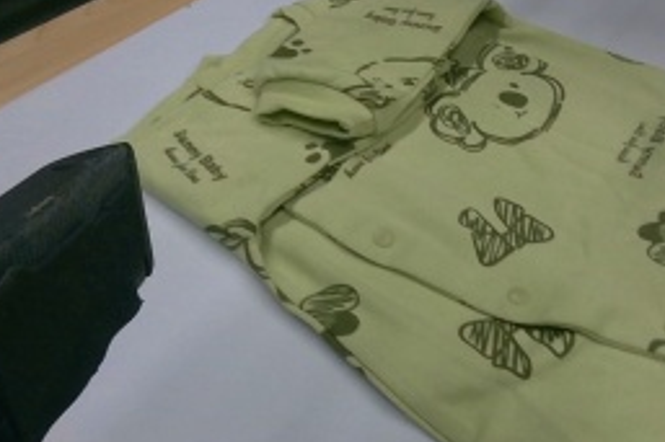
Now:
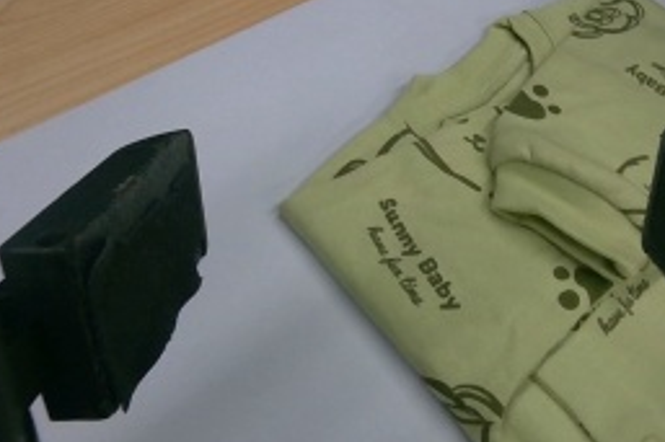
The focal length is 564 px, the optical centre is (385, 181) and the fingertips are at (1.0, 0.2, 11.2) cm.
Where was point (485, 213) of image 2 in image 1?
[254, 123]
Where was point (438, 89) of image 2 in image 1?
[228, 62]
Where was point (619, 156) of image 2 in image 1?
[354, 65]
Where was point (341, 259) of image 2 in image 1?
[145, 171]
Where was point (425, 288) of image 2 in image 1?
[203, 172]
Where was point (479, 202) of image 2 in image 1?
[250, 118]
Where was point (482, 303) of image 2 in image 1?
[244, 171]
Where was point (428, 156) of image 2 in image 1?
[211, 99]
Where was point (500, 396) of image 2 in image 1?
[255, 220]
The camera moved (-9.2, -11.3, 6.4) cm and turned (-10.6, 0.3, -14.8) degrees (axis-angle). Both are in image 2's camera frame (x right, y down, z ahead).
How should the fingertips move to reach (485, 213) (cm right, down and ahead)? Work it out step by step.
Same point in image 1: (254, 123)
Lens distortion: small
With the camera's turn undone = (254, 123) rotated by (10.6, -0.3, 14.8) degrees = (279, -19)
Disparity in y = -19 - 213 = -232 px
Pixels from centre = -19 - 181 = -200 px
Depth = (focal length * move down - pixels from centre * move ahead) / disparity = (564 * (-11.3) - (-200) * 6.4) / (-232) = (-6373.2 - (-1280)) / (-232) = -5093.2 / (-232) = 22.0 cm
Right of the camera = (x - centre x) * depth / focal length = (485 - 385) * 22.0 / 564 = 3.9 cm
Down from the camera = (y - centre y) * depth / focal length = (213 - 181) * 22.0 / 564 = 1.2 cm
From the fingertips = (right, down, depth) - fingertips = (3.9, 1.2, 22.0) - (1.0, 0.2, 11.2) = (2.9, 1.0, 10.8) cm
Between the fingers? no
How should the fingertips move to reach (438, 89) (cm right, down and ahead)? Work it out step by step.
Same point in image 1: (228, 62)
Lens distortion: small
With the camera's turn undone = (228, 62) rotated by (10.6, -0.3, 14.8) degrees = (266, -92)
Disparity in y = -92 - 89 = -181 px
Pixels from centre = -92 - 181 = -273 px
Depth = (focal length * move down - pixels from centre * move ahead) / disparity = (564 * (-11.3) - (-273) * 6.4) / (-181) = (-6373.2 - (-1747.2)) / (-181) = -4626 / (-181) = 25.6 cm
Right of the camera = (x - centre x) * depth / focal length = (438 - 385) * 25.6 / 564 = 2.4 cm
Down from the camera = (y - centre y) * depth / focal length = (89 - 181) * 25.6 / 564 = -4.2 cm
From the fingertips = (right, down, depth) - fingertips = (2.4, -4.2, 25.6) - (1.0, 0.2, 11.2) = (1.4, -4.4, 14.4) cm
Between the fingers? no
